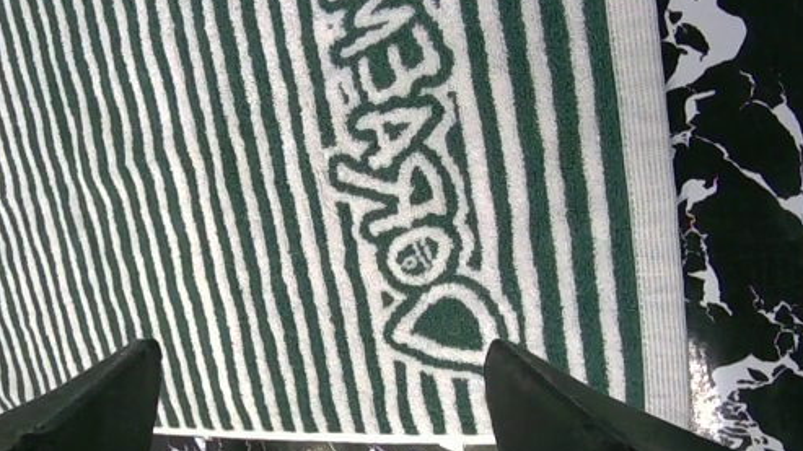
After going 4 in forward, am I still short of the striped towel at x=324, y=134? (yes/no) yes
